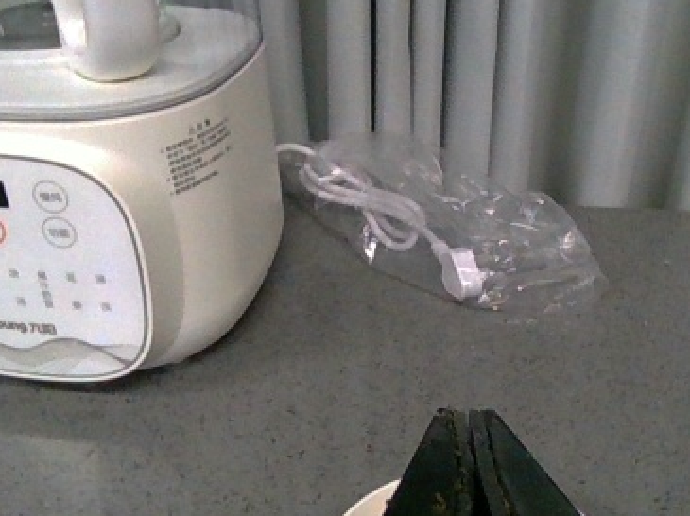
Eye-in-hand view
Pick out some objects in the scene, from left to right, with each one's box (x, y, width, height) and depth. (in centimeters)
1. white power cord: [276, 144, 208, 157]; 55.2 cm
2. clear plastic bag: [282, 134, 321, 182]; 50.2 cm

